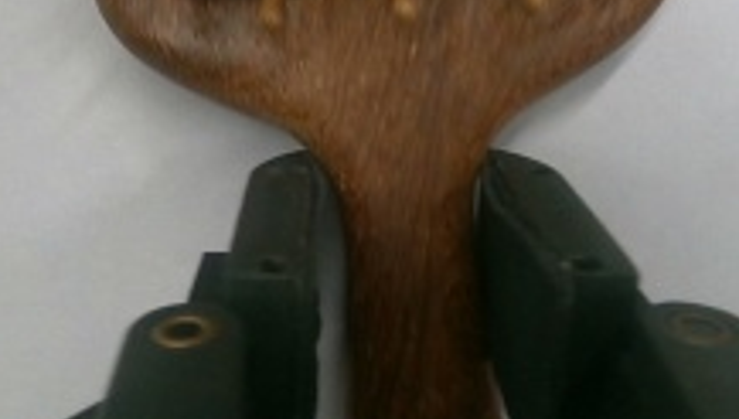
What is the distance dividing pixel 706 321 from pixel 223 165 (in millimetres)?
68

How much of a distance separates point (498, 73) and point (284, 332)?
40mm

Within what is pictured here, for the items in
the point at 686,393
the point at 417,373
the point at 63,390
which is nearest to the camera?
the point at 686,393

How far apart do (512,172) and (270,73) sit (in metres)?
0.031

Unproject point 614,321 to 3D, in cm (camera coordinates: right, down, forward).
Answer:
(2.3, 1.0, 7.1)

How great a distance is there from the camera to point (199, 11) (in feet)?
0.279

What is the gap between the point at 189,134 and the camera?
0.110m

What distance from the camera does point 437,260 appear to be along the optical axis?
84 mm

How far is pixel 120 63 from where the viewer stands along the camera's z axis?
0.360ft

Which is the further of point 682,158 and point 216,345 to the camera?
point 682,158

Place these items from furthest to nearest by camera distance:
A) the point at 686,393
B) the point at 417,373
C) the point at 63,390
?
1. the point at 63,390
2. the point at 417,373
3. the point at 686,393

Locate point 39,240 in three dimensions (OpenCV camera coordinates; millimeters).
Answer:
(-50, 5, 108)

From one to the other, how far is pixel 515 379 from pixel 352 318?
0.063ft

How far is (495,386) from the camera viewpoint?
8.7cm

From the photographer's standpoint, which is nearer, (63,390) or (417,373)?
(417,373)

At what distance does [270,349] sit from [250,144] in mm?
47

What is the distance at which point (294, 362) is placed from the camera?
71 millimetres

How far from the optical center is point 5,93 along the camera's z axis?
4.28 inches

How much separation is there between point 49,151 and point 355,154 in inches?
2.08

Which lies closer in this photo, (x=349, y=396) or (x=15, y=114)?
(x=349, y=396)

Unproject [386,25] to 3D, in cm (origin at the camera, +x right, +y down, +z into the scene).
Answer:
(0.2, -2.1, 8.5)

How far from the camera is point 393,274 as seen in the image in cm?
8.4

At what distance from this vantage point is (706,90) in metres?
0.114
